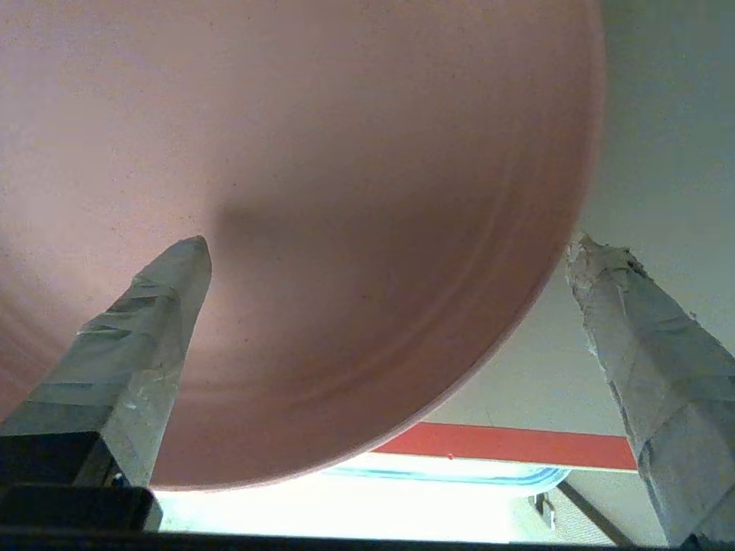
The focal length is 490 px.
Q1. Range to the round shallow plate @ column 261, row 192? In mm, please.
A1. Depth: 142mm.

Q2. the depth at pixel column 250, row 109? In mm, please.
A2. 142mm or so.

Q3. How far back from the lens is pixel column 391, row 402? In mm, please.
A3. It's about 118mm away.

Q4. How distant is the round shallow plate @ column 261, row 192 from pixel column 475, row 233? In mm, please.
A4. 62mm or so.

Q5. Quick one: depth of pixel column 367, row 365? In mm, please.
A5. Depth: 131mm.

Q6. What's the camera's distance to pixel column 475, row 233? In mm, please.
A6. About 136mm from the camera.

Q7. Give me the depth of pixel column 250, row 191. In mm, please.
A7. The depth is 142mm.

